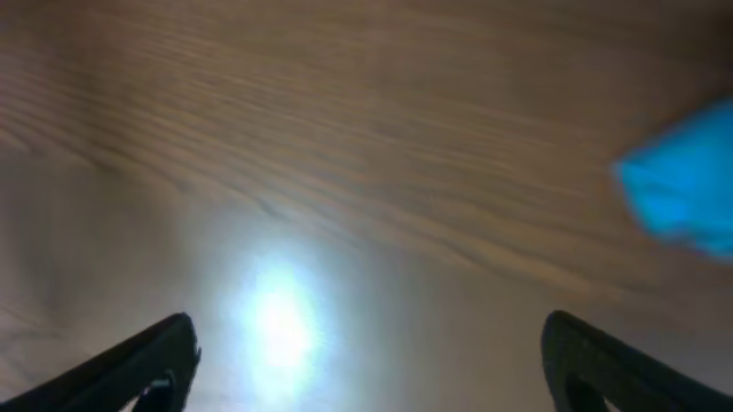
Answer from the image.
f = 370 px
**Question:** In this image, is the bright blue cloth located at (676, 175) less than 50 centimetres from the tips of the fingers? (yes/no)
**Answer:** Yes

